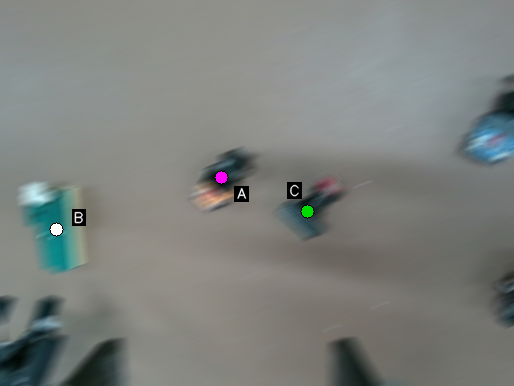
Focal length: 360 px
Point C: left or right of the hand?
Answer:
Right.
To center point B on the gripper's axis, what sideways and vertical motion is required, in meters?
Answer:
Left: 0.264 metres, up: 0.007 metres.
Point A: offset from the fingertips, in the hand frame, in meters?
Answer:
Left: 0.022 metres, up: 0.079 metres, forward: 0.271 metres.
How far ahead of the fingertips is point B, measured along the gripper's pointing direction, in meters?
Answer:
About 0.353 metres.
